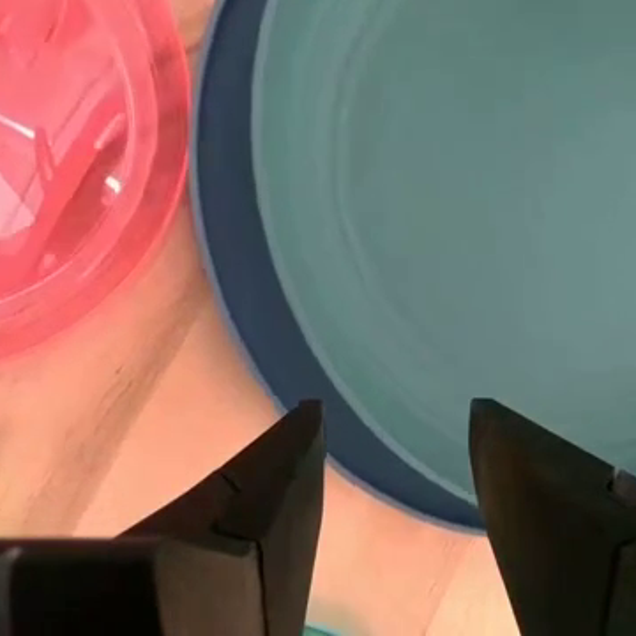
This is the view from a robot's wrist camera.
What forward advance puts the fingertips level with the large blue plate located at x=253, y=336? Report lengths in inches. ~2.7 inches
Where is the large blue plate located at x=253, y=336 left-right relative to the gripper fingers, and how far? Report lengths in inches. left by 1.6 inches
